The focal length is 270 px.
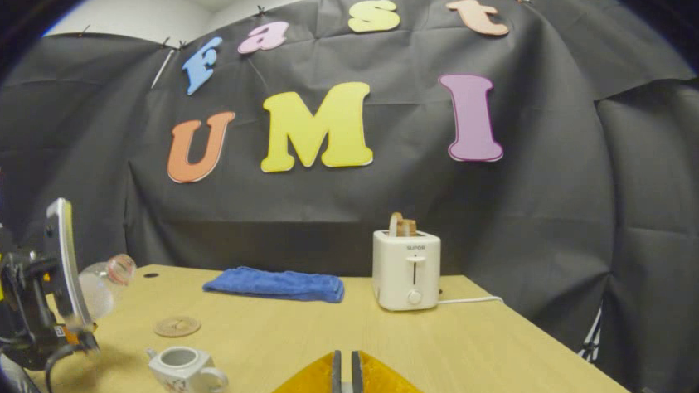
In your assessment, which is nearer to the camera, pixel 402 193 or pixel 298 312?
pixel 298 312

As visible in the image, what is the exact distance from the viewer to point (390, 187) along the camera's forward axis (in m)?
0.722

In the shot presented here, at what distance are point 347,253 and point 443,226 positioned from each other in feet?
0.957

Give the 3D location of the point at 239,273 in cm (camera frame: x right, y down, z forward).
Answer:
(-32.9, 24.7, 69.8)

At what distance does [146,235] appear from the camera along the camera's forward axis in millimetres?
878

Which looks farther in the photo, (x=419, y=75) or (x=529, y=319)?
(x=419, y=75)

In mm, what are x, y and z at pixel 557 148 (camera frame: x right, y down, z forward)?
(591, -189, 576)

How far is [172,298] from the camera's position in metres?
0.500

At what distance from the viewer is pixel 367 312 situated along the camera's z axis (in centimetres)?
48.7

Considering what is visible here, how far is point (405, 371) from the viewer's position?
0.261 metres

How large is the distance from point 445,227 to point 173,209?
956mm

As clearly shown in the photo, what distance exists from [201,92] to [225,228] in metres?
0.703

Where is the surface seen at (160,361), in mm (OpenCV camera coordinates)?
(-199, 179, 164)

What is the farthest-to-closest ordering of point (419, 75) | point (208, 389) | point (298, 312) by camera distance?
point (419, 75), point (298, 312), point (208, 389)

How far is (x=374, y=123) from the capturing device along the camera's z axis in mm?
752

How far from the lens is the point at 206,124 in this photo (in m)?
0.902

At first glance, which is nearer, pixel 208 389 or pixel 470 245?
pixel 208 389

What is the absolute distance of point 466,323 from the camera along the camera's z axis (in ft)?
1.291

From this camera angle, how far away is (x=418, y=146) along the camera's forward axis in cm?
70.3

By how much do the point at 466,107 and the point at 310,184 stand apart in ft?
1.719

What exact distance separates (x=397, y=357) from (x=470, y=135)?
2.063 ft

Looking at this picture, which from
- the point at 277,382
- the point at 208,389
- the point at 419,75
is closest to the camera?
the point at 208,389

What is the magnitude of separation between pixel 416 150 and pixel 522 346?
0.588 m
